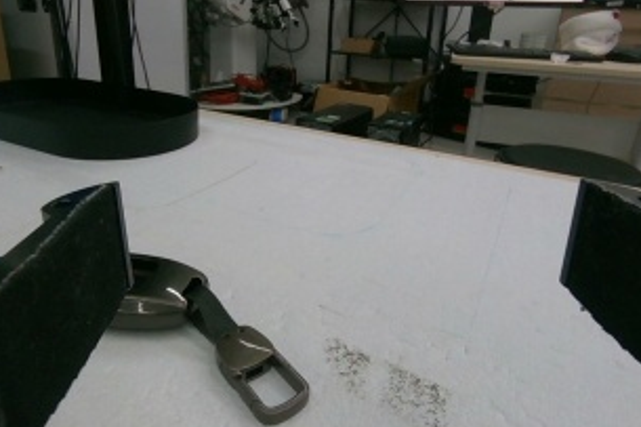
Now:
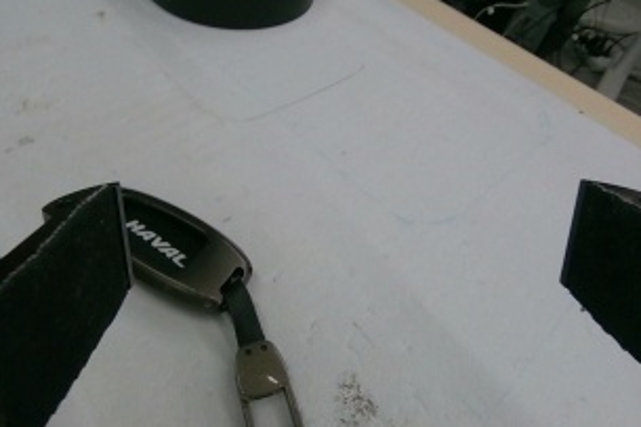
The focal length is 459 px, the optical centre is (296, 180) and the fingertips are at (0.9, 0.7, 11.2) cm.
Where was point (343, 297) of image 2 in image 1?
[302, 292]
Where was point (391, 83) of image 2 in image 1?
[285, 165]
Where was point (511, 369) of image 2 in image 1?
[469, 300]
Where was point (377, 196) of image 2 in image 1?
[302, 227]
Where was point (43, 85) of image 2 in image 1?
out of view
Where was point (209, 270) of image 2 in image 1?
[165, 284]
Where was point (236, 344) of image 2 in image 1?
[210, 345]
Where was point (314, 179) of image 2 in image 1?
[242, 228]
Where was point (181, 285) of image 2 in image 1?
[142, 300]
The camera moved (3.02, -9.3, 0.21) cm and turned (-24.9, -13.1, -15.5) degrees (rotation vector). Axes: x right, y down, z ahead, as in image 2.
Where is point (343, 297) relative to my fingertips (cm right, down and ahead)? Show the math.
Same point in image 1: (302, 292)
Lens distortion: small
Corrected for the turn = (302, 292) rotated by (24.9, 13.1, 15.5) degrees = (405, 103)
Disparity in y = 103 - 297 = -194 px
Pixels from centre = 103 - 180 = -77 px
Depth = (focal length * move down - pixels from centre * move ahead) / disparity = (459 * (-9.3) - (-77) * 0.21) / (-194) = (-4268.7 - (-16.17)) / (-194) = -4252.53 / (-194) = 21.9 cm
Right of the camera = (x - centre x) * depth / focal length = (343 - 296) * 21.9 / 459 = 2.2 cm
Down from the camera = (y - centre y) * depth / focal length = (297 - 180) * 21.9 / 459 = 5.6 cm
From the fingertips = (right, down, depth) - fingertips = (2.2, 5.6, 21.9) - (0.9, 0.7, 11.2) = (1.3, 4.9, 10.7) cm
Would closing now pinch that exact spot? no
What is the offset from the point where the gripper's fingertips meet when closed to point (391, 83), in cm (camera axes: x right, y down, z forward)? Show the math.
Same point in image 1: (285, 165)
Lens distortion: small
Corrected for the turn = (285, 165) rotated by (24.9, 13.1, 15.5) degrees = (432, -40)
Disparity in y = -40 - 83 = -123 px
Pixels from centre = -40 - 180 = -220 px
Depth = (focal length * move down - pixels from centre * move ahead) / disparity = (459 * (-9.3) - (-220) * 0.21) / (-123) = (-4268.7 - (-46.2)) / (-123) = -4222.5 / (-123) = 34.3 cm
Right of the camera = (x - centre x) * depth / focal length = (391 - 296) * 34.3 / 459 = 7.1 cm
Down from the camera = (y - centre y) * depth / focal length = (83 - 180) * 34.3 / 459 = -7.2 cm
From the fingertips = (right, down, depth) - fingertips = (7.1, -7.2, 34.3) - (0.9, 0.7, 11.2) = (6.2, -7.9, 23.1) cm
Would closing now pinch that exact spot? no
